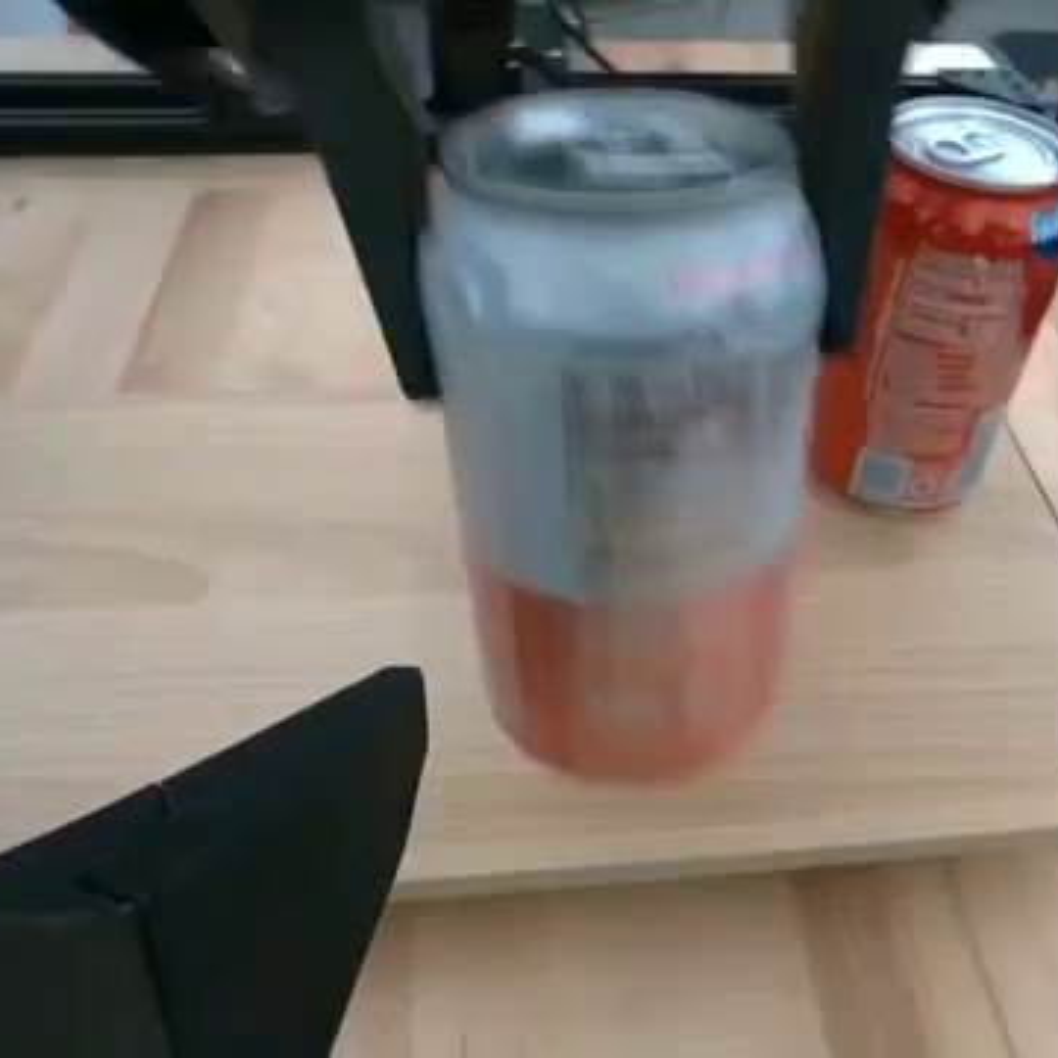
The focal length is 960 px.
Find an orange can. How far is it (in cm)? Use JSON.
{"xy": [944, 295], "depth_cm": 26.5}
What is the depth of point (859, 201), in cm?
15.8
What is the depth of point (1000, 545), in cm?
33.3
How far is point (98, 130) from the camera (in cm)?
56.4
